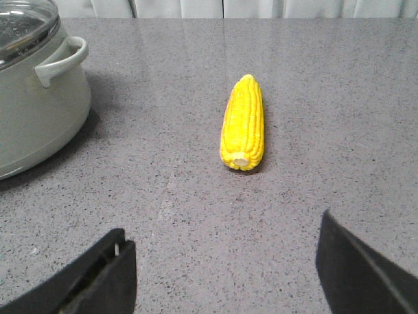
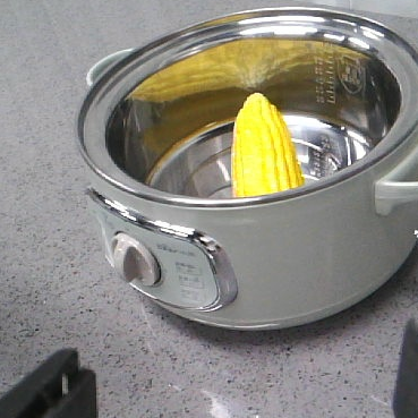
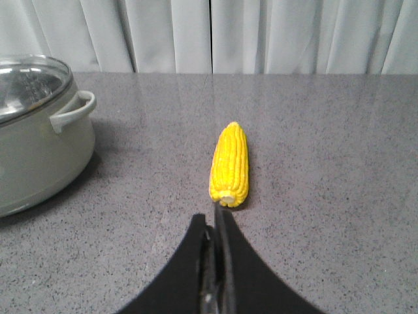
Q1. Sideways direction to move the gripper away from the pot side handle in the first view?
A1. right

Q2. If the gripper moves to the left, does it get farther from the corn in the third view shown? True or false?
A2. true

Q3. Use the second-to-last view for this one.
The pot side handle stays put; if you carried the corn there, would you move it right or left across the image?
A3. right

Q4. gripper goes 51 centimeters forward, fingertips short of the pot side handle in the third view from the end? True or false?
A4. false

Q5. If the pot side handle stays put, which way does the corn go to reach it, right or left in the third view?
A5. left

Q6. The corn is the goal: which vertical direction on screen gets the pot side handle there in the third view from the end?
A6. down

